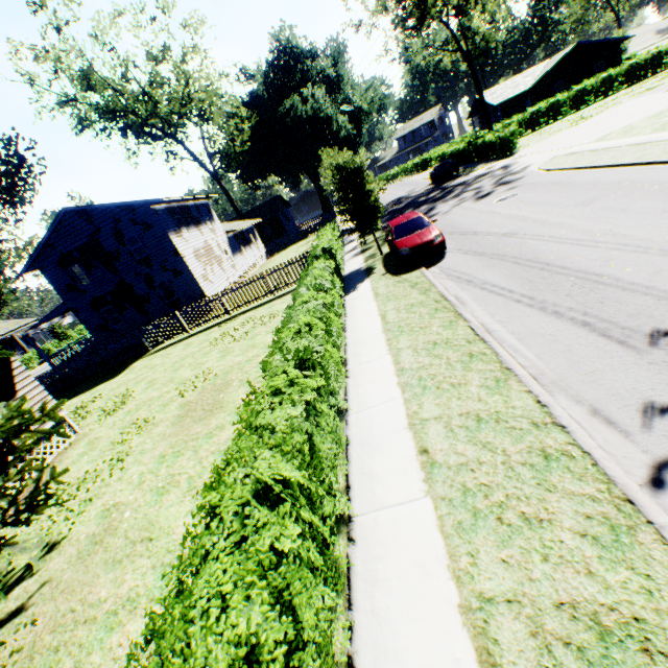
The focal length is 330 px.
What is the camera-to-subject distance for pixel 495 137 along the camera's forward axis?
99.1ft

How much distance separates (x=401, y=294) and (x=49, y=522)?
448 inches

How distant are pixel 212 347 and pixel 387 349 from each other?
10740 mm

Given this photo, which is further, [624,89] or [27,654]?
[624,89]

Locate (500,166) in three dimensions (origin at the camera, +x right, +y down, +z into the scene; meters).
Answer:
(13.06, -13.14, 26.20)

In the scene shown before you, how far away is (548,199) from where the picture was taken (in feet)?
44.7

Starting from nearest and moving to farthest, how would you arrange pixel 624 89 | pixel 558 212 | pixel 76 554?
1. pixel 76 554
2. pixel 558 212
3. pixel 624 89

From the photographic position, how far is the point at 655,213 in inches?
341

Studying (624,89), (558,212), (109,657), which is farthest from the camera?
(624,89)

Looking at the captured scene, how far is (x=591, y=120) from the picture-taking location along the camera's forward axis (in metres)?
27.2

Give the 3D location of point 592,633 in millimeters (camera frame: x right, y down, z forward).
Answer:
(2094, 2424, 2707)

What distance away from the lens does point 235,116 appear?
52281mm

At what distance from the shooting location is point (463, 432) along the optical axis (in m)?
5.03

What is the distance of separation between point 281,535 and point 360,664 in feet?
5.22

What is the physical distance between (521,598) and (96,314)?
99.4ft

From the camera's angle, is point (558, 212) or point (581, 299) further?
point (558, 212)

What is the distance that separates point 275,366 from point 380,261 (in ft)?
37.0

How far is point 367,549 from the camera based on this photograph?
4109mm

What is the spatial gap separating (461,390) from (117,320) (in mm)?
31454

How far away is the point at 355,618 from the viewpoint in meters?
3.52

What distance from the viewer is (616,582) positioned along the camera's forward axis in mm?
2902

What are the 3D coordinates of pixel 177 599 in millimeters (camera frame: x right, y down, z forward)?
(-1246, 2122, 2668)
